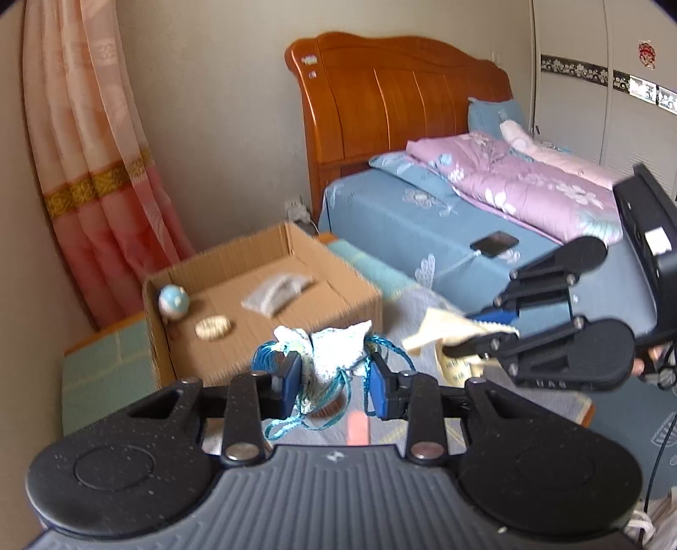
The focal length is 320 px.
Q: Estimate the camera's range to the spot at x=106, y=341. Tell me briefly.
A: Relative to the camera, the spot at x=106, y=341 sits at a depth of 40.4 centimetres.
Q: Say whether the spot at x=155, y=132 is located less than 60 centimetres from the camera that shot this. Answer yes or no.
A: no
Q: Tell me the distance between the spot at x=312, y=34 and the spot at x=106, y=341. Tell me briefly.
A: Measured point to point, the spot at x=312, y=34 and the spot at x=106, y=341 are 132.6 centimetres apart.
